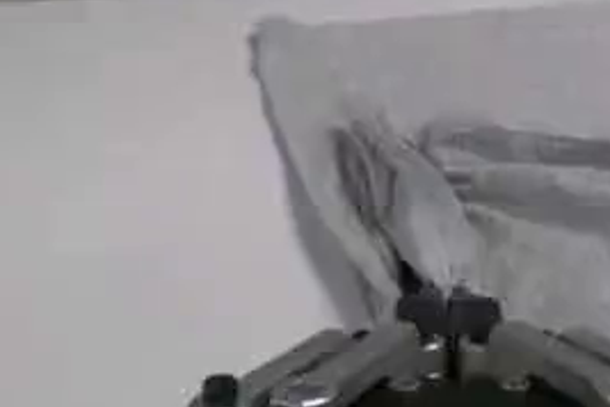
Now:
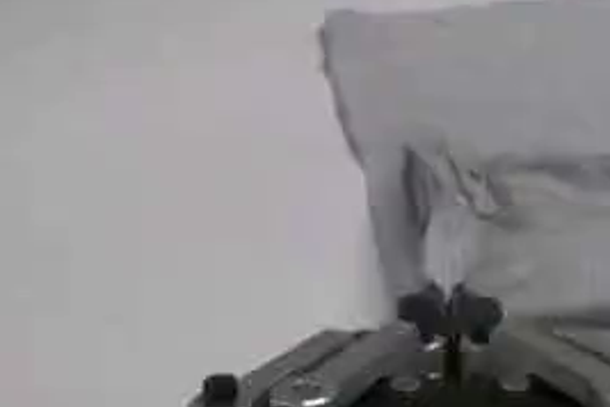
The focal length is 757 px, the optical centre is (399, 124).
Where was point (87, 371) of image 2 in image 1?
out of view
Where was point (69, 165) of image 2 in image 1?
out of view
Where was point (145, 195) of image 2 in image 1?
[3, 370]
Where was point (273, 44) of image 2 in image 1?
[222, 127]
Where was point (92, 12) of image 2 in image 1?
out of view
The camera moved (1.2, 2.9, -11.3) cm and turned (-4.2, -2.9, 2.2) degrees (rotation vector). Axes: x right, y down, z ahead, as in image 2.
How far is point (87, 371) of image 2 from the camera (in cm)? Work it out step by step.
Same point in image 1: out of view, so can't triangulate
Depth ≈ 26.0 cm
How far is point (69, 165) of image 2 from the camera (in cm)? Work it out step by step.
Same point in image 1: out of view, so can't triangulate
Depth ≈ 38.0 cm
